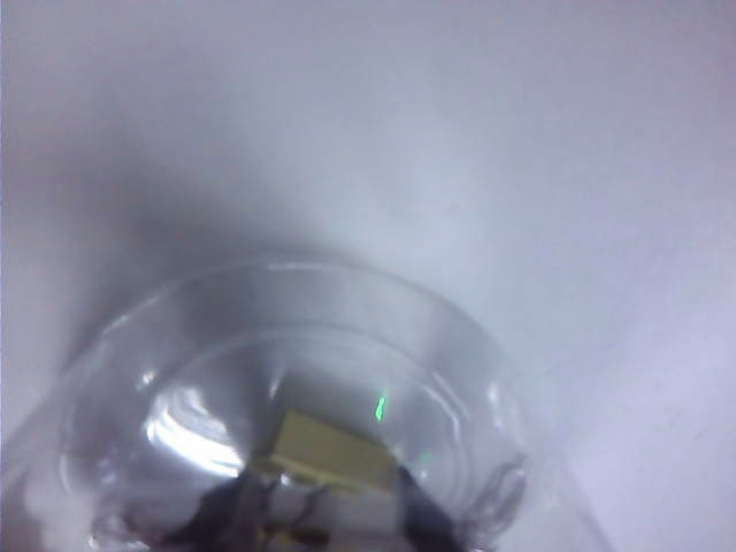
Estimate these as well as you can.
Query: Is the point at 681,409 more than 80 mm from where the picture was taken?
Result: yep
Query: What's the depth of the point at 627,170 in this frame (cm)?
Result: approximately 8.5 cm
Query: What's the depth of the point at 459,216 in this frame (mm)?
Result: approximately 86 mm
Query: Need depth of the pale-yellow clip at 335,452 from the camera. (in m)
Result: approximately 0.100 m
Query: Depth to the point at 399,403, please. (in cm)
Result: approximately 10.3 cm
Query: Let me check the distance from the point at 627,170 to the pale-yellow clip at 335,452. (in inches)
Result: approximately 2.8 in
